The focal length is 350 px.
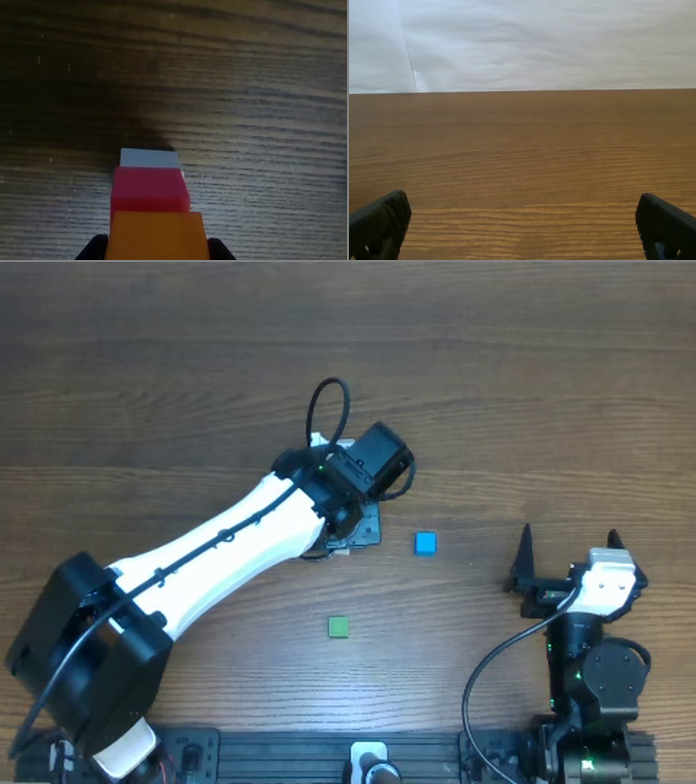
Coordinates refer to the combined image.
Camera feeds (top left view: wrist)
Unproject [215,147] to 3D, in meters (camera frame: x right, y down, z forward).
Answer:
(0.020, 0.008, 0.165)

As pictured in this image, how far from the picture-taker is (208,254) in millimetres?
86

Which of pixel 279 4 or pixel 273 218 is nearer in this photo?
pixel 279 4

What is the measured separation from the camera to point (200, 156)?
16.5cm

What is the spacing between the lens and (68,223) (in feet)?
0.541

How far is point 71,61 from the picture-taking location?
14.8 cm

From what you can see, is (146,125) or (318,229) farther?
(318,229)

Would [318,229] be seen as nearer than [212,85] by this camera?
No

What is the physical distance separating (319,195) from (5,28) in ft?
0.546

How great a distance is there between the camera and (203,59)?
154 mm

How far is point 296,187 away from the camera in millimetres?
175

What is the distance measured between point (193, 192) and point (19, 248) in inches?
3.54

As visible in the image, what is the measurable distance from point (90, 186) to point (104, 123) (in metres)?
0.031

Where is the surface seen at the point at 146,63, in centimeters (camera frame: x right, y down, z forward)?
(-1.2, -2.9, 15.2)

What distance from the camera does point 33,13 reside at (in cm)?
14.1

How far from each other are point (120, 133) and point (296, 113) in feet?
0.271

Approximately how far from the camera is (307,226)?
0.181 m
